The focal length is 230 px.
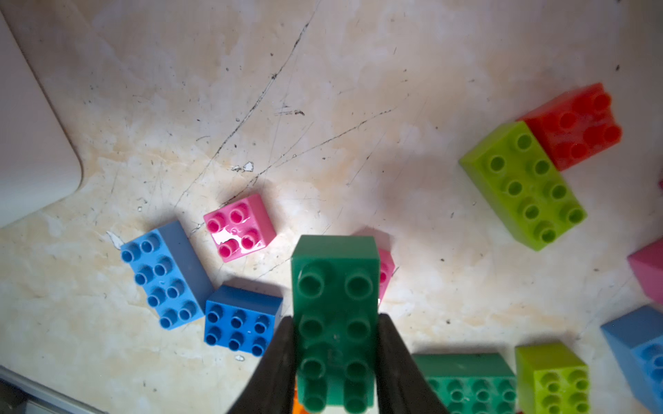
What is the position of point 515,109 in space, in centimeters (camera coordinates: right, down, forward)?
(11.0, -5.3, 14.1)

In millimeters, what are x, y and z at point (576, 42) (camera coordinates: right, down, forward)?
(139, -86, 132)

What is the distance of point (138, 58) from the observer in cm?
15.1

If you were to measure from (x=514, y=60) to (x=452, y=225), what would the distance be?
97 millimetres

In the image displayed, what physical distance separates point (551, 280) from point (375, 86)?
0.552 feet

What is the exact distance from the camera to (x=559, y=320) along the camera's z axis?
161 millimetres

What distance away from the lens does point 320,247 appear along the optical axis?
0.297ft

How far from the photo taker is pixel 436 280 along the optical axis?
0.163m

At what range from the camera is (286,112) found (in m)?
0.150

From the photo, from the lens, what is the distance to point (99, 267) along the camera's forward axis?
181 mm

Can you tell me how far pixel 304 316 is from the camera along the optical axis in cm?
8.3

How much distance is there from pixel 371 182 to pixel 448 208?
2.09 inches

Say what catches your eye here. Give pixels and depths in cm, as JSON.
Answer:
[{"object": "dark green block", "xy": [335, 283], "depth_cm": 8.3}]

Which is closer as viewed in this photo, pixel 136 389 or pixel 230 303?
pixel 230 303

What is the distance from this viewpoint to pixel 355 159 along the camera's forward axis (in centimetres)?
15.2

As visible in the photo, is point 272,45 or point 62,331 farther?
point 62,331

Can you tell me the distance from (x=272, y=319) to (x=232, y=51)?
16.3 centimetres
